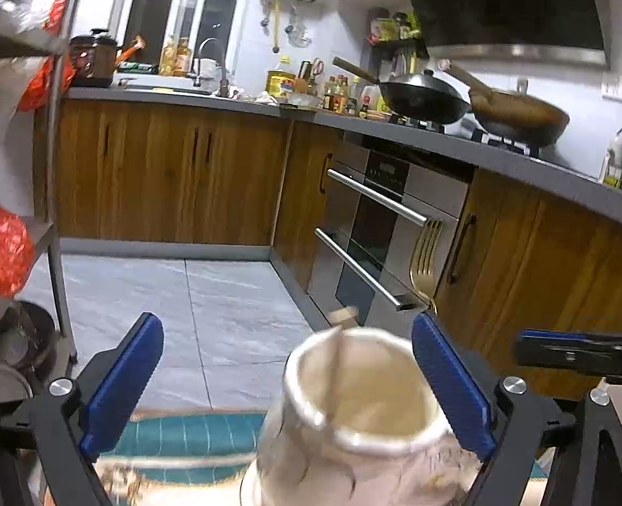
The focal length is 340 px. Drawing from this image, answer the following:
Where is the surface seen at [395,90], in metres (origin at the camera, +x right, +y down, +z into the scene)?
(0.303, -0.558, 1.054)

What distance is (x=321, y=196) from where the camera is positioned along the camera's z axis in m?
1.235

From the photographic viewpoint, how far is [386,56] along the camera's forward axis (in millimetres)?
1617

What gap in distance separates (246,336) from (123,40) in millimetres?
1851

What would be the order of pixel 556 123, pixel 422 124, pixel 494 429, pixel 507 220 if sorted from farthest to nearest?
pixel 422 124 > pixel 556 123 > pixel 507 220 > pixel 494 429

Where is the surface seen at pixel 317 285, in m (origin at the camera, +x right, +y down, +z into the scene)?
(0.024, 0.119, 1.252)

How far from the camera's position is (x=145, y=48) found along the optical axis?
1.594m

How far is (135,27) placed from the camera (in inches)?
59.51

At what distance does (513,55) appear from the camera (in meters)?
0.932

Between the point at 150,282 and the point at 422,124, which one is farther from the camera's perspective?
the point at 150,282

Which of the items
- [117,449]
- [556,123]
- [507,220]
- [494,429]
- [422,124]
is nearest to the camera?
[494,429]

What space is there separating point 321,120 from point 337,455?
1192 millimetres

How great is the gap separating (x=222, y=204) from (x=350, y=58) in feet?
3.734

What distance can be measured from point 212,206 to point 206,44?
974 mm

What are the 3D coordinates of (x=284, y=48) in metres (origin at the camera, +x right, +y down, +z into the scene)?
(-0.144, -1.246, 1.787)

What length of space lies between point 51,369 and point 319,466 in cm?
86.3

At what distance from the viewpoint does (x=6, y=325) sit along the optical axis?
61.3 centimetres

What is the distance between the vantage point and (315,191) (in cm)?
127.8

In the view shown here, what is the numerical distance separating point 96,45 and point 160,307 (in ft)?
3.974

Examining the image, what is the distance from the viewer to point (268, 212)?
164.5cm

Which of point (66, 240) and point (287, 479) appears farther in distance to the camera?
point (66, 240)

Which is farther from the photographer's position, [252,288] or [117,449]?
[252,288]

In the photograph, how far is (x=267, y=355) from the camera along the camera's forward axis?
1.123 metres
